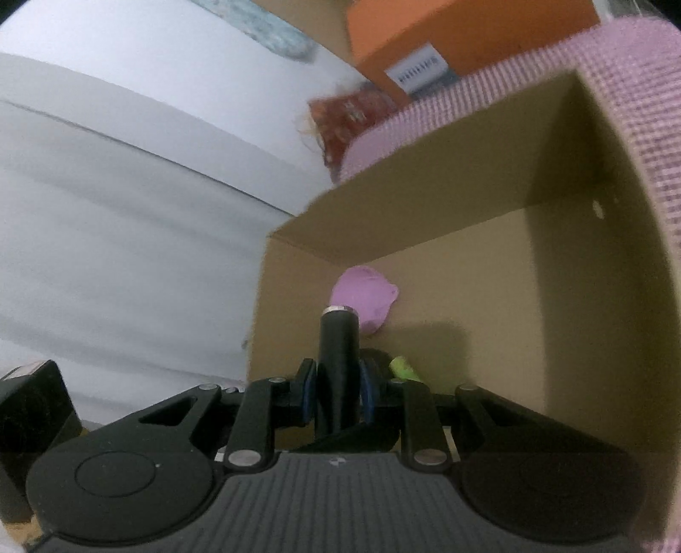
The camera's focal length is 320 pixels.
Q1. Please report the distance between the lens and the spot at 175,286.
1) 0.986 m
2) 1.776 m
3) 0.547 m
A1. 1) 0.986 m

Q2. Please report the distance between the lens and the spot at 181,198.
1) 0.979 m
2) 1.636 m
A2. 1) 0.979 m

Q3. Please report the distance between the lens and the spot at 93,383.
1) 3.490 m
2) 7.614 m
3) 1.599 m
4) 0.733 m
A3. 4) 0.733 m

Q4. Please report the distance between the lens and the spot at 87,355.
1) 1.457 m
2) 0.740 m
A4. 2) 0.740 m

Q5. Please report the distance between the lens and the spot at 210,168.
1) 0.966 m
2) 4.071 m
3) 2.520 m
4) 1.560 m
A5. 1) 0.966 m

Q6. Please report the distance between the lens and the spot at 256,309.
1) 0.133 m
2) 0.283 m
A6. 2) 0.283 m

